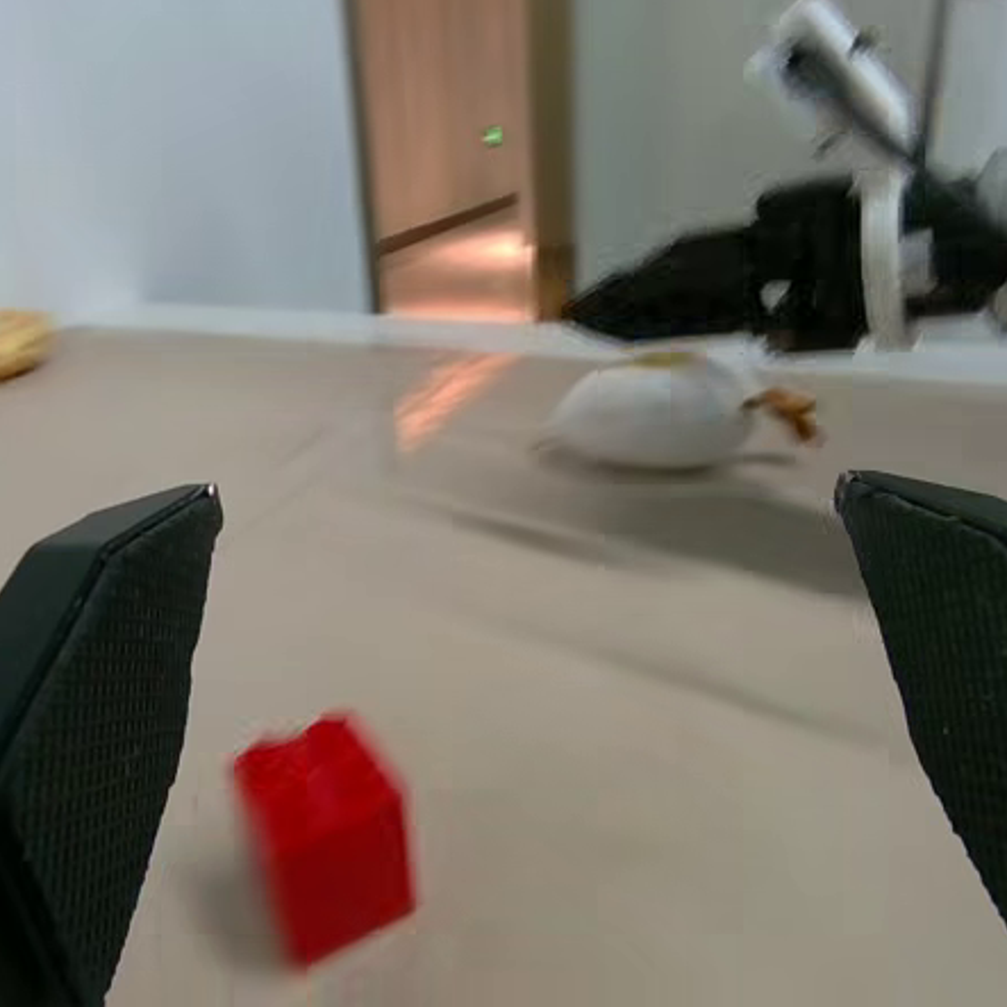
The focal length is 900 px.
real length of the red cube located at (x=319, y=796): 0.05 m.
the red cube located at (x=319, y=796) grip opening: 0.03 m.
